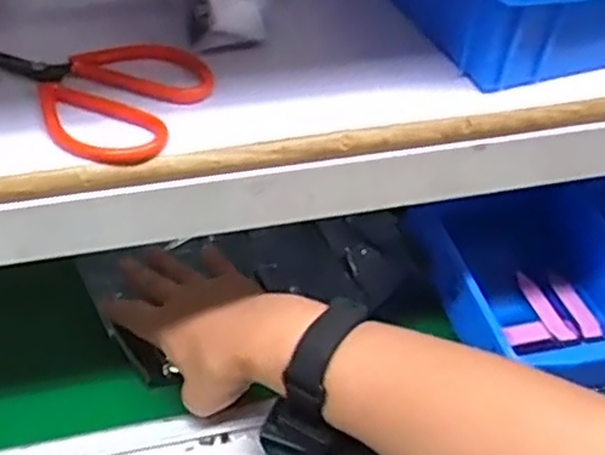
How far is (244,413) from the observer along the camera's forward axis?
520 millimetres

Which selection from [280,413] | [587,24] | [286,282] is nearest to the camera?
[587,24]

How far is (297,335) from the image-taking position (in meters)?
0.436

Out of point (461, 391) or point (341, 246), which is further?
point (341, 246)

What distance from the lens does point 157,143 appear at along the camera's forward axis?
1.180 ft

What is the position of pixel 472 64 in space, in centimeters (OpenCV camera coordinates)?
(9.1, -8.8, 41.2)

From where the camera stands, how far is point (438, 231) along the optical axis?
0.580 meters

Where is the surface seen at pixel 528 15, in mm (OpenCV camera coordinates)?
(112, -106, 382)

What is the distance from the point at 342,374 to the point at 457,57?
184mm

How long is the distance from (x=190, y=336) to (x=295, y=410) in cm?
8.5

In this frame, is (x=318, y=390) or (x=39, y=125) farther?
(x=318, y=390)

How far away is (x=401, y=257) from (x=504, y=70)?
249 mm

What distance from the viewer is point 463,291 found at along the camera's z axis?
55.2 cm

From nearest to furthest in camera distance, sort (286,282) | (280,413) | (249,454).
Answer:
(280,413) < (249,454) < (286,282)

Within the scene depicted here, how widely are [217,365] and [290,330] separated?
0.051 m

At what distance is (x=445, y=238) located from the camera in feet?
1.881

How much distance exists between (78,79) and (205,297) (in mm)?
186

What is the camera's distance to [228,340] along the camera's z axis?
1.497 ft

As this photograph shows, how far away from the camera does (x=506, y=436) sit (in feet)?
1.156

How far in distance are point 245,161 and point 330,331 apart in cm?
11.6

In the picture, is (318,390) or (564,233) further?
(564,233)

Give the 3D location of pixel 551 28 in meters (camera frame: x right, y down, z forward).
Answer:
(0.127, -0.102, 0.396)

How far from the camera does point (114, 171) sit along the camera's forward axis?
35.2 cm
